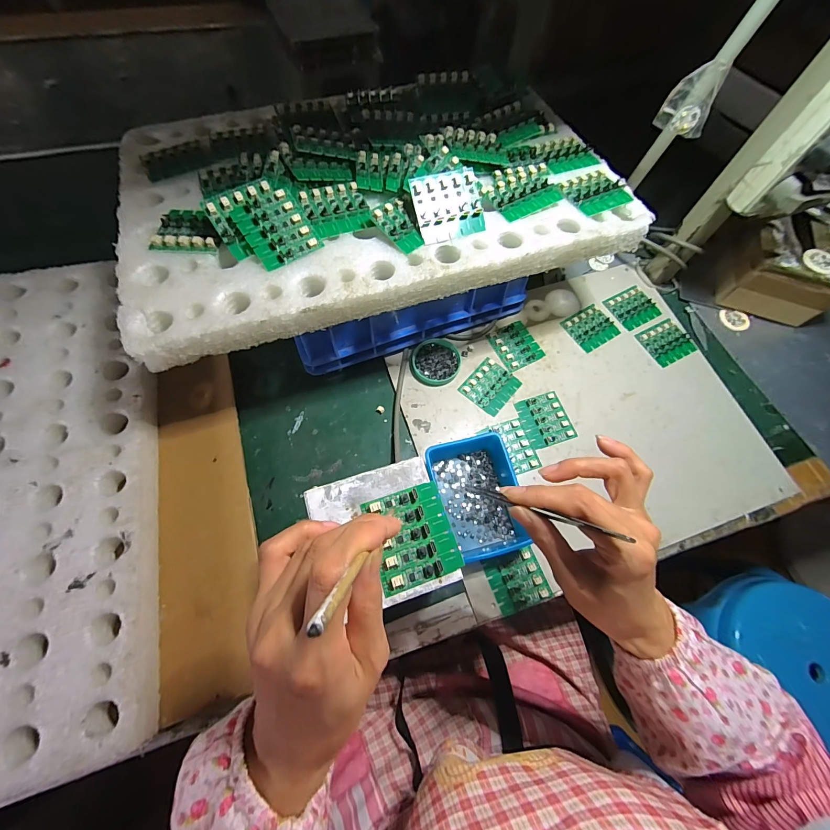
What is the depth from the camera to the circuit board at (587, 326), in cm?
53.5
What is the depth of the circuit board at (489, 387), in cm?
49.4
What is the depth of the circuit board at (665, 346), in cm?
53.0
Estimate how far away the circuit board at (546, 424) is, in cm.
48.0
